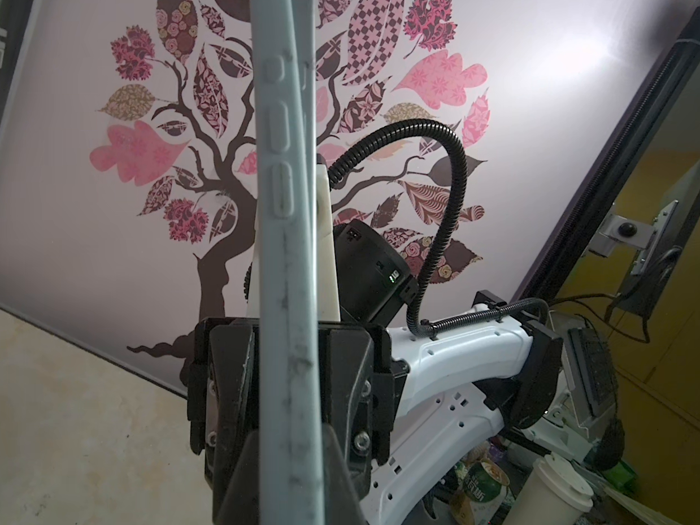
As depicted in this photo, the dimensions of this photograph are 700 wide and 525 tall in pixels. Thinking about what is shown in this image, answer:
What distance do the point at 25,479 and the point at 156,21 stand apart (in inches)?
26.09

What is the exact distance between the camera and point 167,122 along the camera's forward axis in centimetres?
62.3

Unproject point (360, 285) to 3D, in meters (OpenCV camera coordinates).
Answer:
(0.005, 0.013, 0.263)

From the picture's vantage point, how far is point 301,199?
6.2 centimetres

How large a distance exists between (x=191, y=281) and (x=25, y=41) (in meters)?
0.500

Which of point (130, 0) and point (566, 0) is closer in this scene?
point (130, 0)

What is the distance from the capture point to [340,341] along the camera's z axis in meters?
0.172

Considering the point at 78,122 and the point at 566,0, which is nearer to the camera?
the point at 78,122

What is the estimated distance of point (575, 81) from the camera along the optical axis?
690mm

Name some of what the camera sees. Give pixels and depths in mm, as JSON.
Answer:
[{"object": "pale grey phone case", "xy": [285, 265], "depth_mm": 61}]

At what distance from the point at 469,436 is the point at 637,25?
67.0cm

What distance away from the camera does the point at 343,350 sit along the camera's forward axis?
0.167 meters

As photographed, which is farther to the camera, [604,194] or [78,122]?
[604,194]

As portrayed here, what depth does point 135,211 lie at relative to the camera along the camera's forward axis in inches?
25.66

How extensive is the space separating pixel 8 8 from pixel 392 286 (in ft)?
2.572

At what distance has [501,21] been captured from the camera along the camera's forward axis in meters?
0.653

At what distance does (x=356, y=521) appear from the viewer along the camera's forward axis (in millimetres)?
70

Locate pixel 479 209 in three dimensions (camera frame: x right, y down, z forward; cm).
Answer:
(22.4, -9.1, 72.1)
